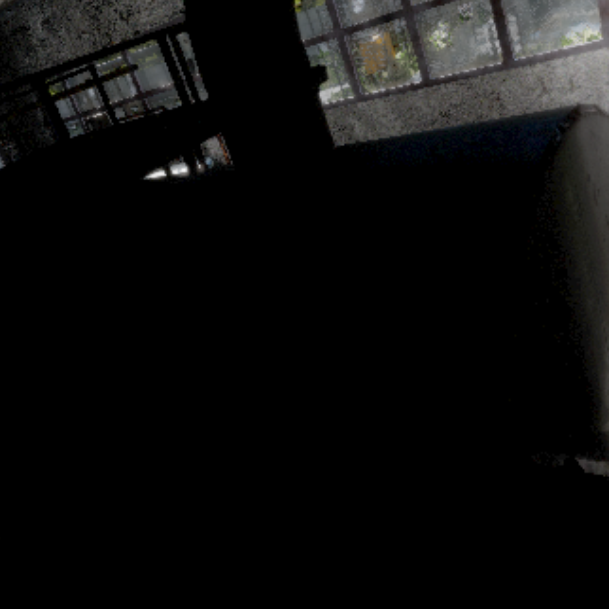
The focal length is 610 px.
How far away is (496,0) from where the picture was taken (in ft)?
27.7

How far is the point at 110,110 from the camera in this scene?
662 cm

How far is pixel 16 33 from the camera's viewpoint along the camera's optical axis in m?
14.1

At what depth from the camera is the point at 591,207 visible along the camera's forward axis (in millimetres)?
2897

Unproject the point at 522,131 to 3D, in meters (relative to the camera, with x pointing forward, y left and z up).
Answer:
(2.64, -0.93, 0.77)

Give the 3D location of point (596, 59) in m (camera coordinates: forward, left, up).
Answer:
(8.27, -3.95, 3.40)

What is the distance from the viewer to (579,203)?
2.74 m

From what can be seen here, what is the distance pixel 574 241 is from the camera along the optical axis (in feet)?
8.69

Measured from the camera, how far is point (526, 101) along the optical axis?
9.04 m

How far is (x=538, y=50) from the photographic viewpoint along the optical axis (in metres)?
21.2

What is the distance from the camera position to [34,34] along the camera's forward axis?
45.1ft
